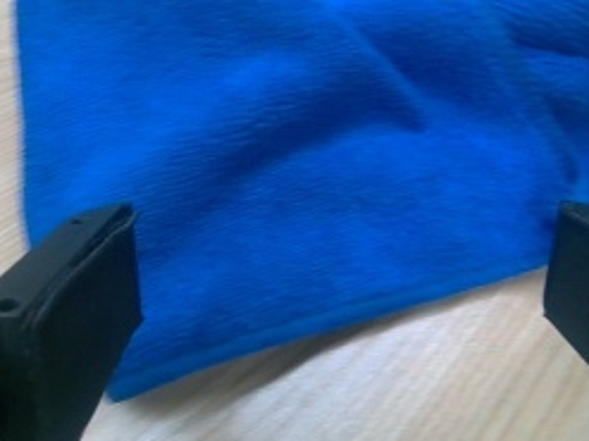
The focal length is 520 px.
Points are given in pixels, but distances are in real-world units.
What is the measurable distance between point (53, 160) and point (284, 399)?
0.266 ft

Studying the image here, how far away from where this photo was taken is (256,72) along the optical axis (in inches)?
5.38

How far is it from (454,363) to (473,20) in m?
0.10

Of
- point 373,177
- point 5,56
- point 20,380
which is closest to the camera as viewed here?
point 20,380

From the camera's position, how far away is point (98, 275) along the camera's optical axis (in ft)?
0.26

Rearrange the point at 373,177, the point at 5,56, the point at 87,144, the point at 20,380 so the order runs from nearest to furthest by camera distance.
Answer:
1. the point at 20,380
2. the point at 87,144
3. the point at 373,177
4. the point at 5,56

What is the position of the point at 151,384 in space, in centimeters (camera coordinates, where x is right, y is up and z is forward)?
(-3.0, -3.5, 11.0)

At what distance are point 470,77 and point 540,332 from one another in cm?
7.5

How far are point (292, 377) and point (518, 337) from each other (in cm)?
6.0

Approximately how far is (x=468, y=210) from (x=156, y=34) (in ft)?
0.33

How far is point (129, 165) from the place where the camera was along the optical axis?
11.5 centimetres

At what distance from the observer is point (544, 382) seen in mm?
131

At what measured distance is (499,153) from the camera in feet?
0.50

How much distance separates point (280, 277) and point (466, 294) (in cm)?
5.2

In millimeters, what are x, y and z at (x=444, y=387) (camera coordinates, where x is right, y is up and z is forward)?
(37, -42, 131)

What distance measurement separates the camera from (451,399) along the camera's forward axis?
0.425 feet

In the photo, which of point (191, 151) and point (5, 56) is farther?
point (5, 56)

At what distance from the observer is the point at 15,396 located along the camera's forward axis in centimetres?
6.4

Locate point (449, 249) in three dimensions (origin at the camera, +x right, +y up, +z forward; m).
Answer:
(0.042, -0.008, 0.141)

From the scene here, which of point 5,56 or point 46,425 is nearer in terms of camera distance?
point 46,425

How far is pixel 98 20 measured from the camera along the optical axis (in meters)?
0.15

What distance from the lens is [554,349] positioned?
13.5 centimetres

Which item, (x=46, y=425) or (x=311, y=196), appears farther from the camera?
(x=311, y=196)
